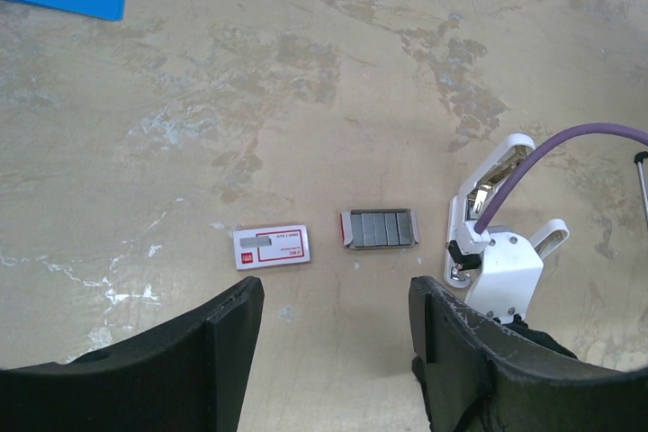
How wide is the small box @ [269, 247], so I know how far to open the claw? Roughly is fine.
4 cm
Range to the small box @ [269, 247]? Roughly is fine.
36 cm
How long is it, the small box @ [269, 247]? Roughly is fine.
7 cm
